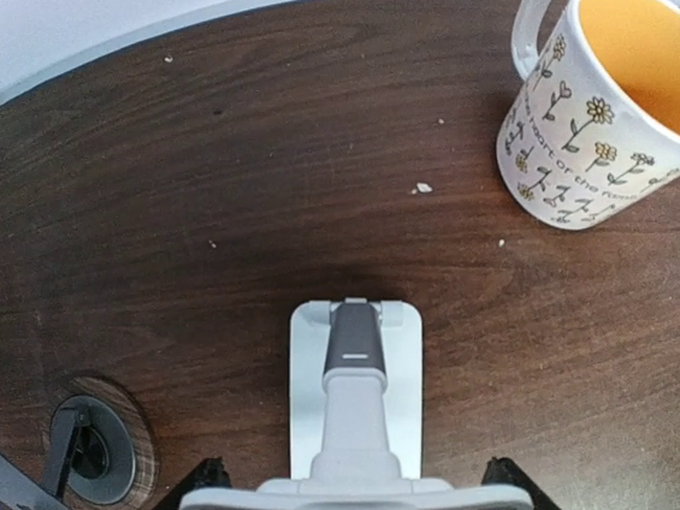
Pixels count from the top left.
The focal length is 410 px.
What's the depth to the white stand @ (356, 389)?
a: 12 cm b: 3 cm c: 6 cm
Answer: a: 12 cm
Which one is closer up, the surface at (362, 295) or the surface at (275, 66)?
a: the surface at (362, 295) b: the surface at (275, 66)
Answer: a: the surface at (362, 295)
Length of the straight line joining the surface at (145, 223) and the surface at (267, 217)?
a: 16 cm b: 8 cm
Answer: b: 8 cm
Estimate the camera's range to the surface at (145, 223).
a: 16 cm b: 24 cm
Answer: b: 24 cm
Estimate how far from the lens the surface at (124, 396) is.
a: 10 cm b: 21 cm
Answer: b: 21 cm
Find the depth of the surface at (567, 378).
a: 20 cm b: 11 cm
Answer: a: 20 cm
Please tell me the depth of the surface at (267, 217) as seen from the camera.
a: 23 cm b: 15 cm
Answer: a: 23 cm
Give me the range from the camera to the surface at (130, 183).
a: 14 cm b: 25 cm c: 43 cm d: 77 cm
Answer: b: 25 cm
